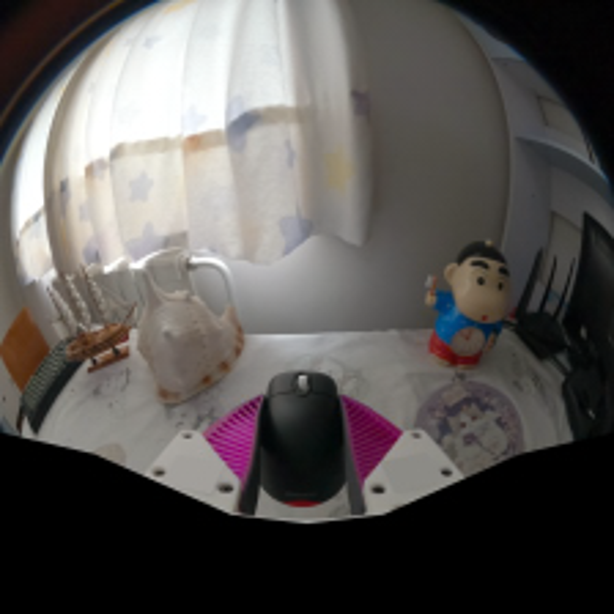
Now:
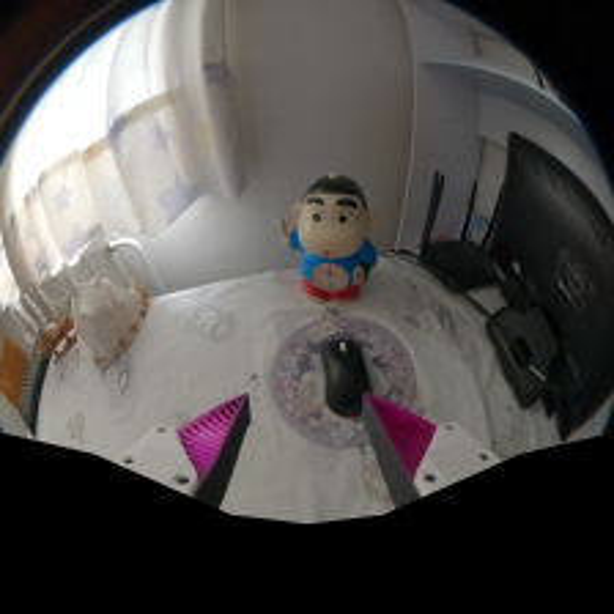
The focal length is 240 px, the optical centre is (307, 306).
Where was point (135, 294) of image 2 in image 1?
[230, 326]
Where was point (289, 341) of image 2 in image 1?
[427, 404]
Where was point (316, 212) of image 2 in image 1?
[481, 275]
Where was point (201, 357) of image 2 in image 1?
hidden
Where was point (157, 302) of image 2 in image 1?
[256, 342]
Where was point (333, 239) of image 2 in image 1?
[490, 304]
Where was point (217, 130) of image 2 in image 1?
[357, 166]
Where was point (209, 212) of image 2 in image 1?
[319, 255]
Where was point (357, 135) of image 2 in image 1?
[466, 203]
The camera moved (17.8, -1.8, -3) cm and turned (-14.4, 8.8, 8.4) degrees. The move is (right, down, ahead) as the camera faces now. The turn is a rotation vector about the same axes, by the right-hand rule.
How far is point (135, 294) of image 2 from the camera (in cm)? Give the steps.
In image 1: (230, 326)
Lens distortion: too large to triangulate
Depth by eye ≈ 44.0 cm
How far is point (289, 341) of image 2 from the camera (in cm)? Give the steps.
In image 1: (427, 404)
Lens distortion: too large to triangulate
Depth by eye ≈ 39.9 cm
